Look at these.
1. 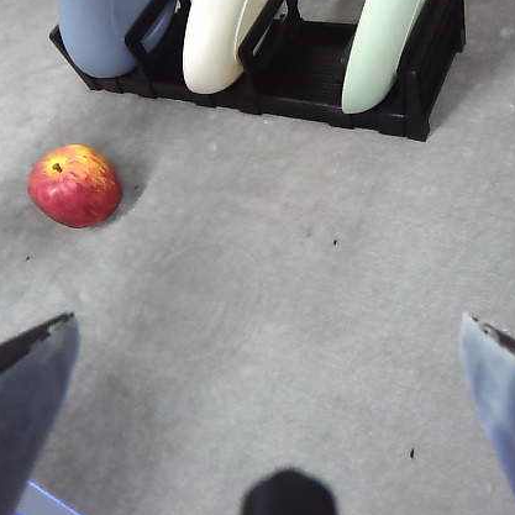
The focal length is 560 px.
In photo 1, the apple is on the left.
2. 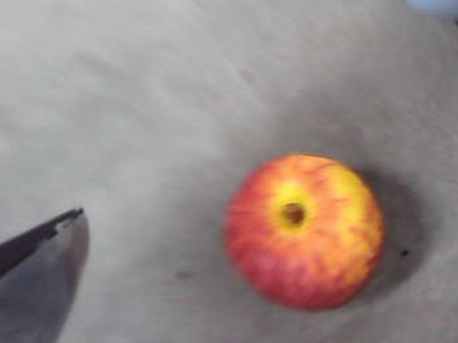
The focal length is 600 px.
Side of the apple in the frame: right.
